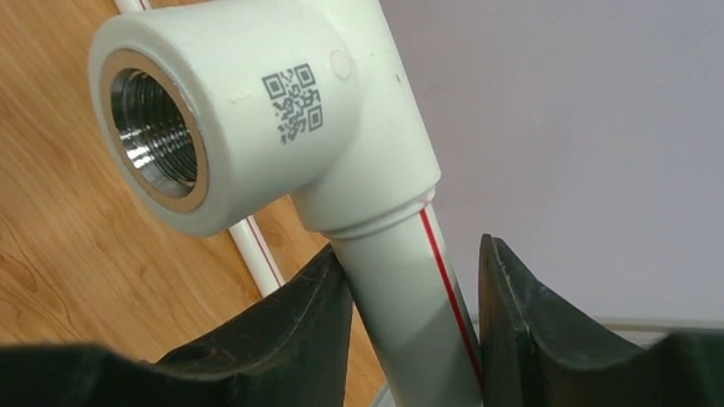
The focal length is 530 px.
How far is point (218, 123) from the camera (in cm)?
7.9
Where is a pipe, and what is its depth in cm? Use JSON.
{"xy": [255, 107], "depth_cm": 8.3}
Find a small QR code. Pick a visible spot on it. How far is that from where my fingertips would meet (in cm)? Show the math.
Where the fingertips would meet: at (391, 254), depth ≈ 14.9 cm
Small QR code: at (292, 88), depth ≈ 8.9 cm
Ahead = object depth - fingertip depth = 8.9 - 14.9 = -6.0 cm
Right of the fingertips ≈ -1.4 cm
Down from the fingertips ≈ -3.5 cm
Total distance = √(ahead² + right² + down²) = √((-6.0)² + (-1.4)² + (-3.5)²) = 7.1 cm
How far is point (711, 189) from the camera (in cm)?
48.4
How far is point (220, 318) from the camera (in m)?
0.498
